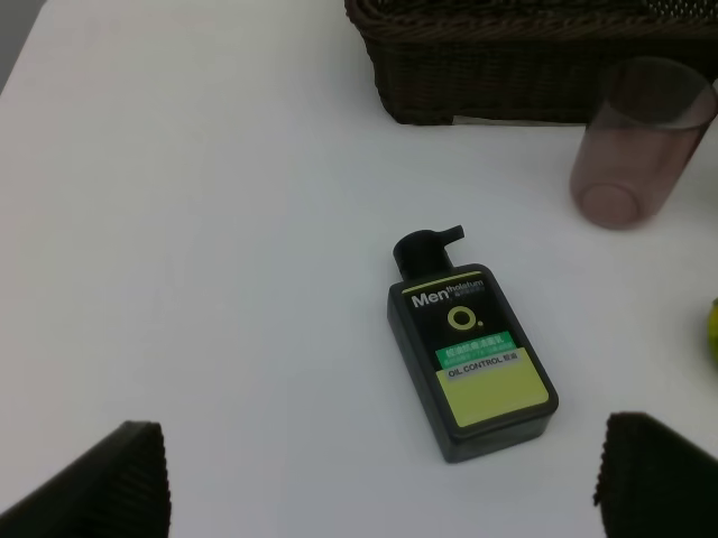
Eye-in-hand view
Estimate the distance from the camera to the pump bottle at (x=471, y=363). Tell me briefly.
Close to 37.5cm.
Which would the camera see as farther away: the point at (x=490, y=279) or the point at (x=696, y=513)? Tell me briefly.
The point at (x=490, y=279) is further.
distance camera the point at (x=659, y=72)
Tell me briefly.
Estimated at 41.8cm.
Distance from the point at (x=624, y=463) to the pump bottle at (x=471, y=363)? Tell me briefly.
Estimated: 26.5cm.
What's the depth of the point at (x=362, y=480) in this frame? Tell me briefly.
Depth: 37.4cm.
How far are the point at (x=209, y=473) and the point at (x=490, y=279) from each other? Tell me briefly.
About 19.5cm, straight-line.
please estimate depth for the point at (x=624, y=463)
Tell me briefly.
11.2cm from the camera.
